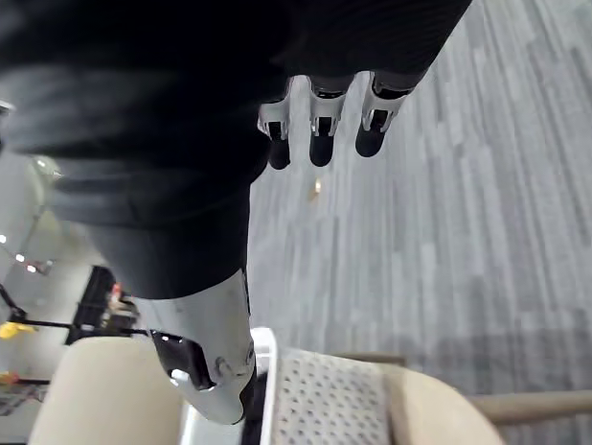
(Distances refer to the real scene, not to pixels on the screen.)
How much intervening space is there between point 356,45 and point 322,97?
7.6 centimetres

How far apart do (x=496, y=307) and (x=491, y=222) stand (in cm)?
20.0

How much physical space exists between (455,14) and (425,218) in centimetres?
87.8

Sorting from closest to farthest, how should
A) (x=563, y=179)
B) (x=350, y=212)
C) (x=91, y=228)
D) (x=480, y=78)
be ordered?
(x=91, y=228), (x=563, y=179), (x=480, y=78), (x=350, y=212)

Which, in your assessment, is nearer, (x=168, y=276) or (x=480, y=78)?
(x=168, y=276)

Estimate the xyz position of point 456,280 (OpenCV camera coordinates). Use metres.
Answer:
(0.404, 0.146, 0.728)

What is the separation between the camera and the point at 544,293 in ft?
1.83

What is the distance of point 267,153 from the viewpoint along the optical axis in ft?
0.21

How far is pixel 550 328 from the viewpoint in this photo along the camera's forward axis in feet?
1.75

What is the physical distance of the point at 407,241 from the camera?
903 millimetres

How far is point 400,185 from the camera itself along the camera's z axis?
1010 millimetres

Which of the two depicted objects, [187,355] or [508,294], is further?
[508,294]

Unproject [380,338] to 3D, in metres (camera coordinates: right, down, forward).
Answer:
(0.258, 0.352, 0.873)

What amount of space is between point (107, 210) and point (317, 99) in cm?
11.7

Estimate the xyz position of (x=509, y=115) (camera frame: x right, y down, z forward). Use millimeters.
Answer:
(541, -271, 746)

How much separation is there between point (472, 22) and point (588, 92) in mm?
514

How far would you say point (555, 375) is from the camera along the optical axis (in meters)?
0.50

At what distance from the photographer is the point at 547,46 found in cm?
70.9

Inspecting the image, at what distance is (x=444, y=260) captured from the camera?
2.548 feet

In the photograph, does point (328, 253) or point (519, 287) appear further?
point (328, 253)

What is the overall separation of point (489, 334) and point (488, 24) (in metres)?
0.90

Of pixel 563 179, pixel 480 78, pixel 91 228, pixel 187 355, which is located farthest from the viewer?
pixel 480 78

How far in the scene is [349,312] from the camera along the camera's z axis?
1038 millimetres
